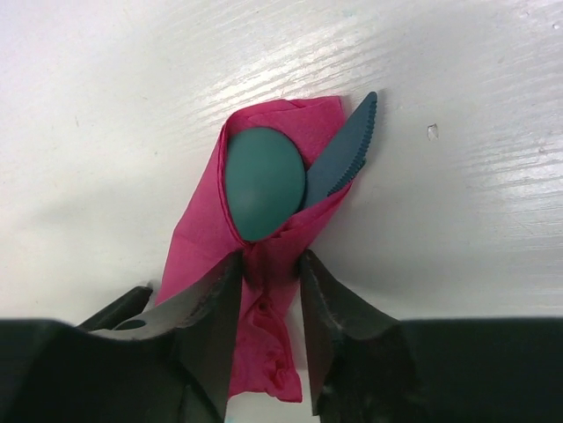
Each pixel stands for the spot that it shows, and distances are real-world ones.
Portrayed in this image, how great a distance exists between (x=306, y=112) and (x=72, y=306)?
0.222 m

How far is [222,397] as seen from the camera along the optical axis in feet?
0.309

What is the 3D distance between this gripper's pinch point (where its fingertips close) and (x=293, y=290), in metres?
0.018

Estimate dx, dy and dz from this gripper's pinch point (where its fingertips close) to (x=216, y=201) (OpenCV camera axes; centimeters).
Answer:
(-2.1, -2.4, -1.1)

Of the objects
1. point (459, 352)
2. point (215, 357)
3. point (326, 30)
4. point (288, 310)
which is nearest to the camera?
point (459, 352)

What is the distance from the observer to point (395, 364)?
0.033 m

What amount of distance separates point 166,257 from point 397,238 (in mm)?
119

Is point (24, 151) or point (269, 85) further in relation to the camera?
point (24, 151)

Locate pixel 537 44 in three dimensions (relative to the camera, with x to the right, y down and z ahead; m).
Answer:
(0.069, -0.046, 0.094)

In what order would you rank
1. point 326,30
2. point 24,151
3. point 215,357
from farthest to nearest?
point 24,151, point 326,30, point 215,357

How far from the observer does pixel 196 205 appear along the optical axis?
0.147m

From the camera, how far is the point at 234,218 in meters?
0.134

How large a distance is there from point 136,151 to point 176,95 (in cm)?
3.8

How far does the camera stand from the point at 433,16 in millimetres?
100

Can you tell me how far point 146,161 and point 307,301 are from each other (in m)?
0.111

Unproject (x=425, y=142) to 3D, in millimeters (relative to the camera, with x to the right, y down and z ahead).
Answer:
(47, -24, 115)

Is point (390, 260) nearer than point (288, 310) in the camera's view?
Yes

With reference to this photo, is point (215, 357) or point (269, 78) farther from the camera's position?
point (269, 78)

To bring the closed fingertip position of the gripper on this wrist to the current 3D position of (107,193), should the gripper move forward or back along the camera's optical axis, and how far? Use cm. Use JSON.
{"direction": "forward", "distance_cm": 3.4}

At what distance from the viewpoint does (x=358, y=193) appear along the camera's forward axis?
0.429 ft

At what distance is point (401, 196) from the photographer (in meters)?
0.125

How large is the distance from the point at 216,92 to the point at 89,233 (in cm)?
12.6

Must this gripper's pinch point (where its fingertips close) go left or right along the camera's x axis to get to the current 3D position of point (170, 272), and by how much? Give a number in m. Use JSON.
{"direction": "left", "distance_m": 0.050}

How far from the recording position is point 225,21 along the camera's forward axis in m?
0.124

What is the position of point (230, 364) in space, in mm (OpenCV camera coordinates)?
(-16, 47, 109)

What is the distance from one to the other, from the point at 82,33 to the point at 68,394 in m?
0.164

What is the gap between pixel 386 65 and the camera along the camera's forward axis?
11.0cm
